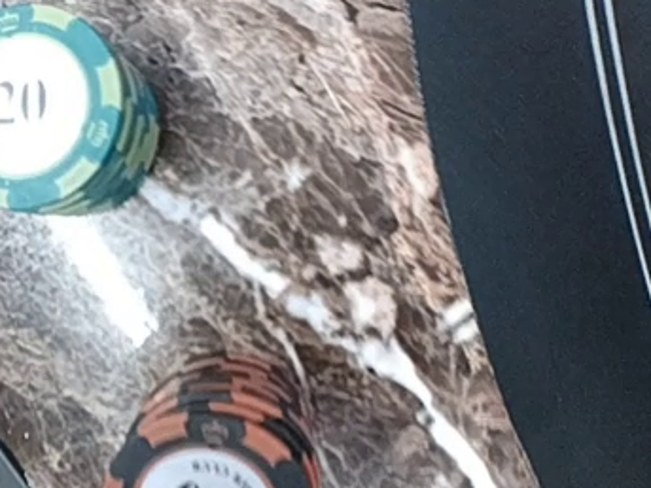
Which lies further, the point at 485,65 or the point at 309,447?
the point at 485,65

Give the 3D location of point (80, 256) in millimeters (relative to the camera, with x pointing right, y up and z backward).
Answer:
(-56, -3, -142)

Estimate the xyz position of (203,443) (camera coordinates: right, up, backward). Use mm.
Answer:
(-21, -35, -110)

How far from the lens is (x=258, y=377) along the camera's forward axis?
13.3 cm

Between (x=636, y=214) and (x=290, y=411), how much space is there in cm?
9.5

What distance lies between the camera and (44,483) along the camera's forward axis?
14.7 centimetres

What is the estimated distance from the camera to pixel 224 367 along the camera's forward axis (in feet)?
0.445

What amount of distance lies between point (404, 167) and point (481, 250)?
2.5 cm

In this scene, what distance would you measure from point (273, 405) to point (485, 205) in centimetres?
6.5

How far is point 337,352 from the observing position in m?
0.147

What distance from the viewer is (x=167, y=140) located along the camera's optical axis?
14.0cm

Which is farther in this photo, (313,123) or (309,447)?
(313,123)

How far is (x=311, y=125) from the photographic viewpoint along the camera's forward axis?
14.2cm

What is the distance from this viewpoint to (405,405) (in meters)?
0.150

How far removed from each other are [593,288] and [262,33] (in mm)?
97

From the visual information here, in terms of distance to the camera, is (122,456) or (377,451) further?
(377,451)

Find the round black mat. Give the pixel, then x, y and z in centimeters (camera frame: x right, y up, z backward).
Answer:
[633, 207], at (7.5, 1.0, -14.6)

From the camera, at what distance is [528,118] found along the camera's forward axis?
14.3 cm
